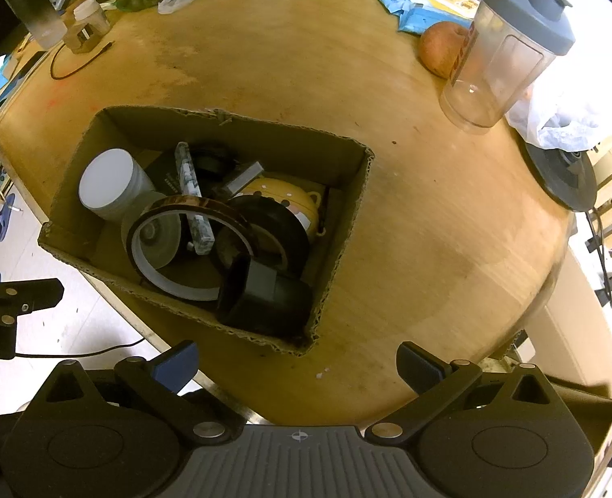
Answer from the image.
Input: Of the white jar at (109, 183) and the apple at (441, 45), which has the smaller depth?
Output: The nearer one is the white jar.
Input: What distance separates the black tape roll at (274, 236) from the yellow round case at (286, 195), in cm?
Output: It comes to 4.0 cm.
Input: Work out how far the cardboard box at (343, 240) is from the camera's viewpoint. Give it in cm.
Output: I'd say 16.8 cm.
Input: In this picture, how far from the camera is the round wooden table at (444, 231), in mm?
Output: The depth is 255 mm.
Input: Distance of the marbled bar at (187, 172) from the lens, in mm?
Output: 212 mm, roughly.
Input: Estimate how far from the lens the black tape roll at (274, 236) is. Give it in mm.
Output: It's roughly 186 mm from the lens.
